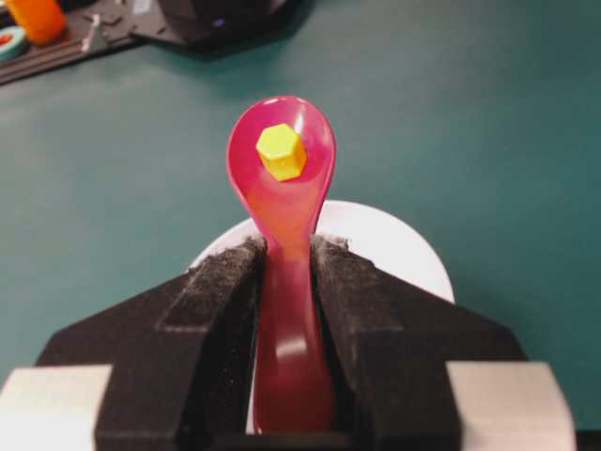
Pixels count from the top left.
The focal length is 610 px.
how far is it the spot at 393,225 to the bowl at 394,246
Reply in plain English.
Roughly 1.3cm.
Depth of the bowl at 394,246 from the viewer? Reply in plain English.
35.1cm.
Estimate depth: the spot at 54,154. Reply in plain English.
It's about 56.6cm away.
